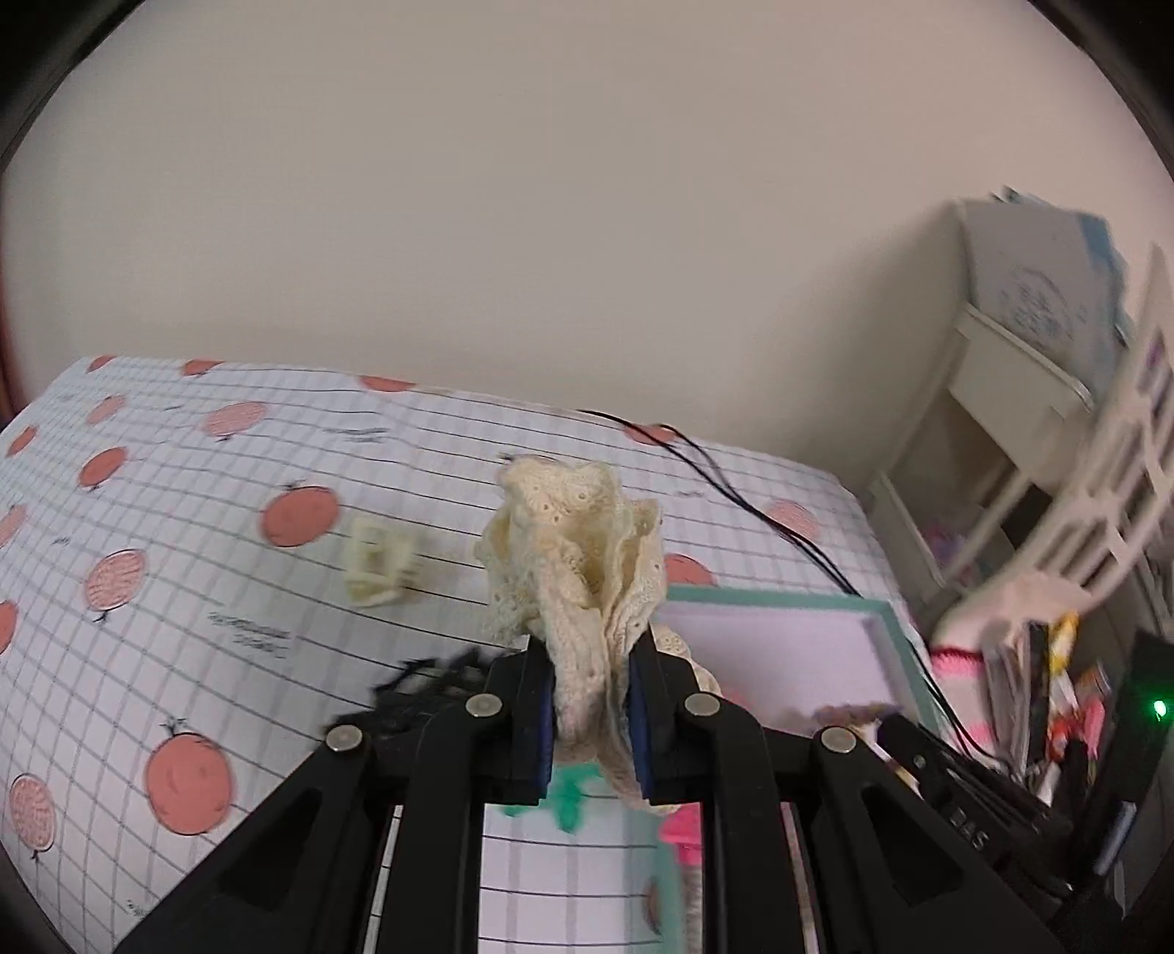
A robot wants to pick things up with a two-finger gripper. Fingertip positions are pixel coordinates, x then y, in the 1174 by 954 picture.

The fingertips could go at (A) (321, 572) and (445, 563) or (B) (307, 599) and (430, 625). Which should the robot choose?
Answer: A

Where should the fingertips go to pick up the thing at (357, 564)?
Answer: [[333, 578], [431, 561]]

